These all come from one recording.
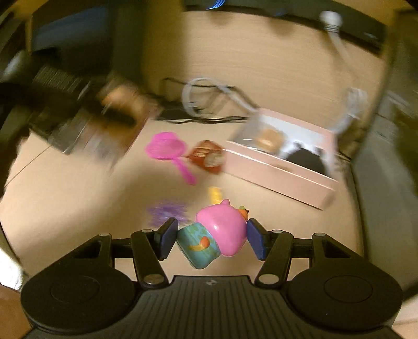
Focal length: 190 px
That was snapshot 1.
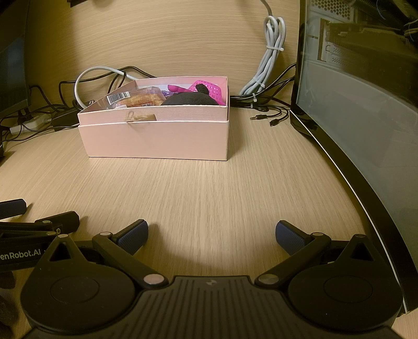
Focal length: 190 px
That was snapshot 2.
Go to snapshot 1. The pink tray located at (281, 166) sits 12 inches from the camera.
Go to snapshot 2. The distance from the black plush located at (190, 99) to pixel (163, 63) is 8 inches.
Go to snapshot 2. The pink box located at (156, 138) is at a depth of 9 inches.
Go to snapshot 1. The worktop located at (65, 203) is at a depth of 11 inches.
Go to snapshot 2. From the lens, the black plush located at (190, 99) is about 9 inches away.
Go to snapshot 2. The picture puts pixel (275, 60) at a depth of 12 inches.
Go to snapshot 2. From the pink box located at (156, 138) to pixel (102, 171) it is 3 inches.
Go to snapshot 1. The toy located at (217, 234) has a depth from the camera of 5 inches.
